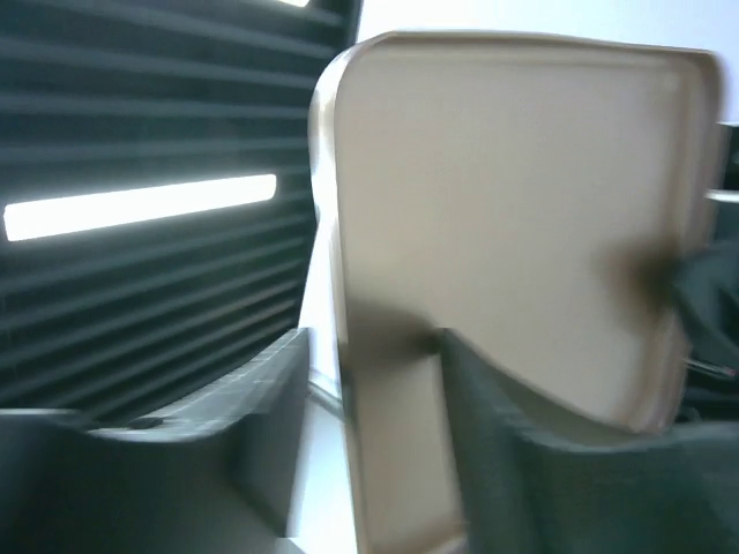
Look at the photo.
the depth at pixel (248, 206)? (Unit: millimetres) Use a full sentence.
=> From the viewpoint of this photo, pixel (248, 206) is 2384 mm away.
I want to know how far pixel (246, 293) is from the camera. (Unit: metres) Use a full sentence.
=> The range from the camera to pixel (246, 293) is 2.623 m.
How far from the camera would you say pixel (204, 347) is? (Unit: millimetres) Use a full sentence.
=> Relative to the camera, pixel (204, 347) sits at a depth of 2522 mm.
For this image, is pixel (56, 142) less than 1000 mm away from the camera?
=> No.
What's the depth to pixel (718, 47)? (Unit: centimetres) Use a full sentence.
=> Pixel (718, 47) is at a depth of 50.1 cm.
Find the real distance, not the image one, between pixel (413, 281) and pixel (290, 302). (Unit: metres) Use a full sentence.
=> The segment joining pixel (413, 281) and pixel (290, 302) has a length of 2.890 m.
